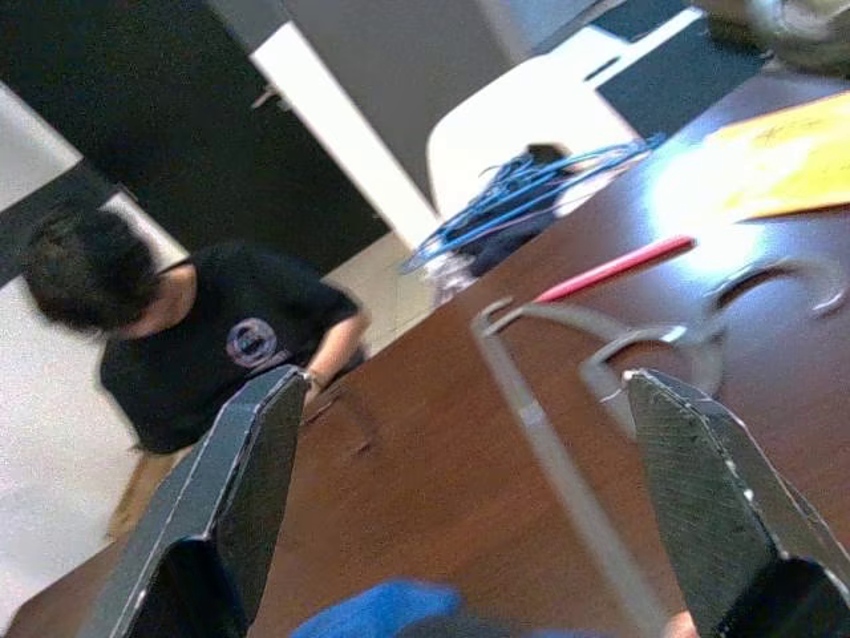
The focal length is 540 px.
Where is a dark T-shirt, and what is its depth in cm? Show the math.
Pixel: (263, 311)
Endpoints: (119, 400), (308, 268)
Apparent size = √((308 − 119)² + (400 − 268)²) = 231 px
Real size ≈ 40.4 cm
Depth = focal length × real size ÷ apparent size = 540 × 40.4 ÷ 231 = 94.4 cm
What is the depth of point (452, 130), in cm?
88.3
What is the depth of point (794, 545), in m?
0.06
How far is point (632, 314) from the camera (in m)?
0.38
